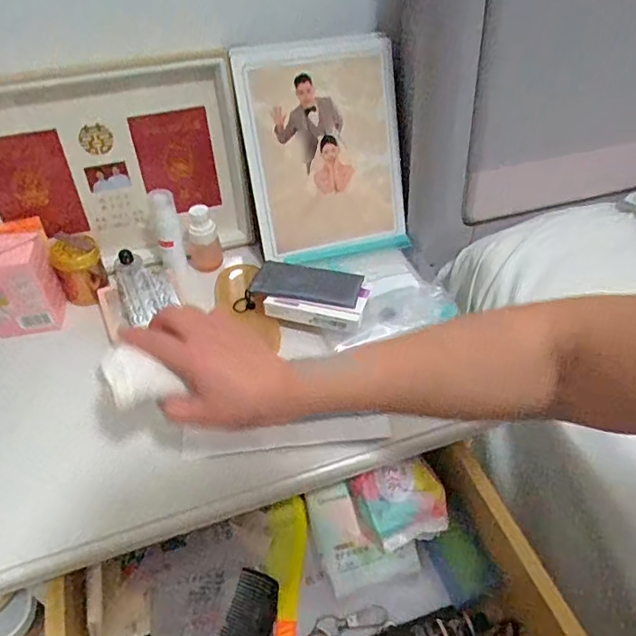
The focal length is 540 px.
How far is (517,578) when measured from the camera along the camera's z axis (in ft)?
1.710

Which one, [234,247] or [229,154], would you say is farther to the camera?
[234,247]

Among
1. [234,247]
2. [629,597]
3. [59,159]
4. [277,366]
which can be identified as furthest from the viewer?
[234,247]

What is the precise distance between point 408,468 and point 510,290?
255 mm

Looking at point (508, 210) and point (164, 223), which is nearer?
point (164, 223)

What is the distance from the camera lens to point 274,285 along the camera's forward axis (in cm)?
58.4

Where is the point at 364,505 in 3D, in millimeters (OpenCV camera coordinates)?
(48, 194, 554)

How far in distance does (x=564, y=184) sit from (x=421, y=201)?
19.7cm

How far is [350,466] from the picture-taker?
0.489m

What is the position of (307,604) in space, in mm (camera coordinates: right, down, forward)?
(-10, 284, 530)

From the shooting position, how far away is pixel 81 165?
59.6 cm

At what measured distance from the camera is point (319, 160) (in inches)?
24.86

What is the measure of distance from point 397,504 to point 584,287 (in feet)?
1.181

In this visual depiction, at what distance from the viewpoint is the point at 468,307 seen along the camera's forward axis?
633mm

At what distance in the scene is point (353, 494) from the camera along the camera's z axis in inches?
22.63

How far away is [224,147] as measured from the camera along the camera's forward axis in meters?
0.632

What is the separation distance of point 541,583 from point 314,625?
8.47 inches

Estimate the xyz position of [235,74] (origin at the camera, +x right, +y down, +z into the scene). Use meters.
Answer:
(-0.090, -0.264, 0.581)

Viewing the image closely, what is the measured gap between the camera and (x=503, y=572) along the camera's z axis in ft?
1.725

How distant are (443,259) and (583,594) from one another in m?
0.438

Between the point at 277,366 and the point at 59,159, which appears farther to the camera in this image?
the point at 59,159

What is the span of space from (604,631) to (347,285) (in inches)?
16.30

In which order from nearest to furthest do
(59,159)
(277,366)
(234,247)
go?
(277,366), (59,159), (234,247)
